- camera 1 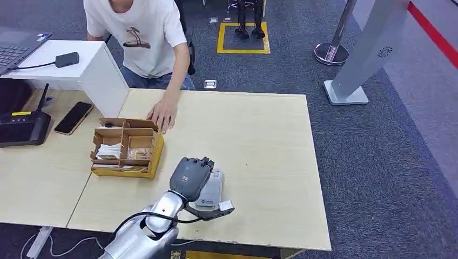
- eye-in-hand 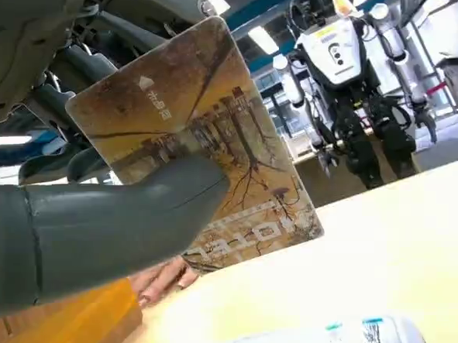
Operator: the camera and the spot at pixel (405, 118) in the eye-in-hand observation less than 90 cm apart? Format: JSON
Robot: {"answer": false}
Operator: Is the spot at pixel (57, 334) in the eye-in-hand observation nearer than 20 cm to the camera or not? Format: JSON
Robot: {"answer": false}
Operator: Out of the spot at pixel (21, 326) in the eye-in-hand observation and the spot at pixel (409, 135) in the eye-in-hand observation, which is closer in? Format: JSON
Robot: {"answer": "spot at pixel (21, 326) in the eye-in-hand observation"}
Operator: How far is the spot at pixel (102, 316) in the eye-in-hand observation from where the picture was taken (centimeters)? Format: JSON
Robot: {"answer_cm": 29.5}
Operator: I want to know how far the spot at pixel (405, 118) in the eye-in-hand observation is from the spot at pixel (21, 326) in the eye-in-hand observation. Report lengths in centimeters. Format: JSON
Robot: {"answer_cm": 124.8}
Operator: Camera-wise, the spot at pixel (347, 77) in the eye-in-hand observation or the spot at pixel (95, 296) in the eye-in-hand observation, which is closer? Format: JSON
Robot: {"answer": "spot at pixel (95, 296) in the eye-in-hand observation"}
